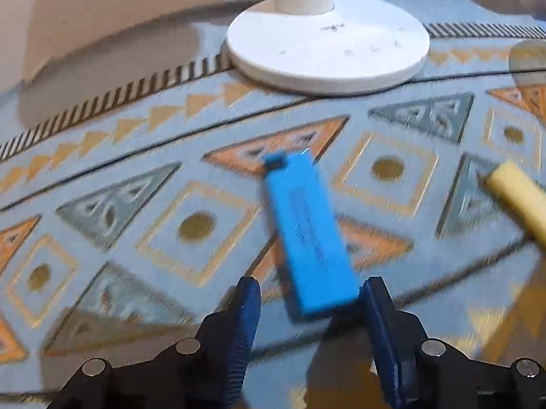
**Question:** If the camera were level and pointing due south, would the yellow cylinder-like block at (544,220) be toward the east or west?
**Answer:** west

**Question:** Scanning this image right to left, as in Arabic, would you reach the yellow cylinder-like block at (544,220) before or after the centre?
**Answer:** before

**Question:** If this picture were rotated 90 degrees clockwise, which of the yellow cylinder-like block at (544,220) or the blue rectangular block at (325,282) would be further left?
**Answer:** the blue rectangular block

